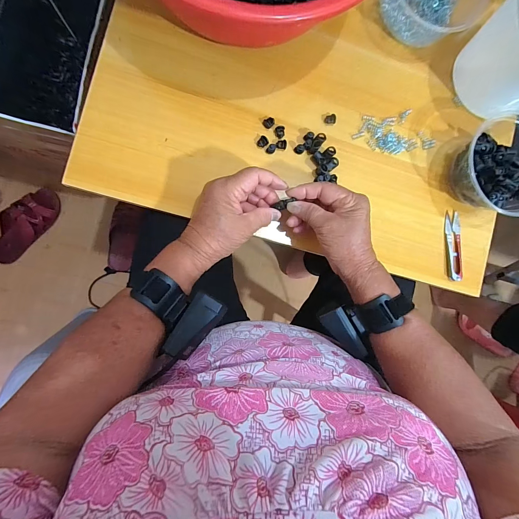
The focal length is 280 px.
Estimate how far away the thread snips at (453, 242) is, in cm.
41.1
